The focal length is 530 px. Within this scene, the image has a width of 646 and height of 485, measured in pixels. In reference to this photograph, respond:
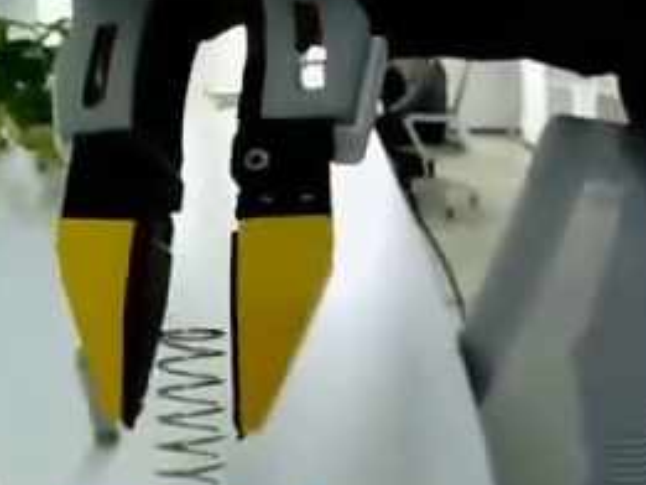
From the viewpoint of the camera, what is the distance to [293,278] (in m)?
0.11

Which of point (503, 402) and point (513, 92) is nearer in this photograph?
point (503, 402)

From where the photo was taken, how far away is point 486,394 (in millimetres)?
334

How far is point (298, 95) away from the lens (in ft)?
0.39

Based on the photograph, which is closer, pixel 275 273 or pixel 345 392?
pixel 275 273

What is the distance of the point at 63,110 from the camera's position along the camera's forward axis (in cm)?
12.0

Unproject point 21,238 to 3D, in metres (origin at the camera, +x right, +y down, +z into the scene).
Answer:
(-0.394, -0.007, 0.607)

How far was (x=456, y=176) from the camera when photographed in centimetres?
393.1

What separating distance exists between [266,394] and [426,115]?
3414mm

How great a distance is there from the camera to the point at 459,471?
0.784 feet

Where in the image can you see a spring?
[191,419]

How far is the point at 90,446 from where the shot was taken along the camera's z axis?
0.823ft

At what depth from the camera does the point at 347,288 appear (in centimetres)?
44.2

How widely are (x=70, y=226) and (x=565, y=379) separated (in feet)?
0.84

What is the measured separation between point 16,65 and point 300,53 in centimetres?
77.7

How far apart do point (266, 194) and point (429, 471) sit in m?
0.19

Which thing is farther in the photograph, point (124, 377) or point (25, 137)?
point (25, 137)

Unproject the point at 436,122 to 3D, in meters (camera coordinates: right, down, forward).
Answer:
(0.804, -0.811, 3.490)
